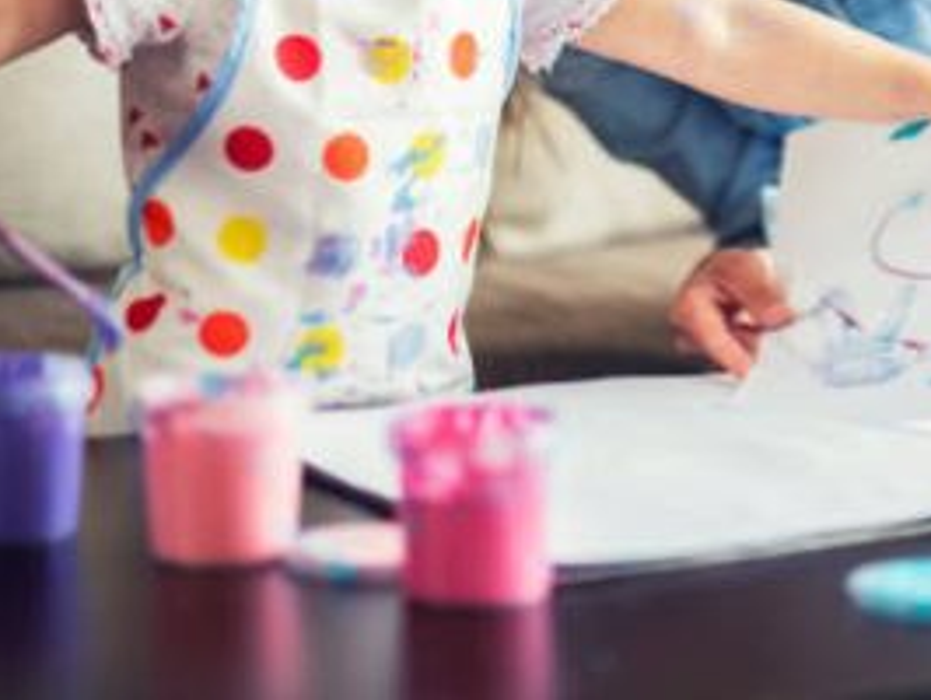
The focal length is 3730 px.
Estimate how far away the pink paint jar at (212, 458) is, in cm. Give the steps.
Opposite edges: (222, 373), (222, 568)
True size ~ 7.0 cm
Size in pixels = 568 - 373 = 195 px
Depth = focal length * true size / size in pixels = 3730 * 7.0 / 195 = 133.9 cm
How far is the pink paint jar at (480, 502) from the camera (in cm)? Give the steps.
Opposite edges: (472, 397), (472, 607)
True size ~ 7.2 cm
Size in pixels = 607 - 397 = 210 px
Depth = focal length * true size / size in pixels = 3730 * 7.2 / 210 = 127.9 cm
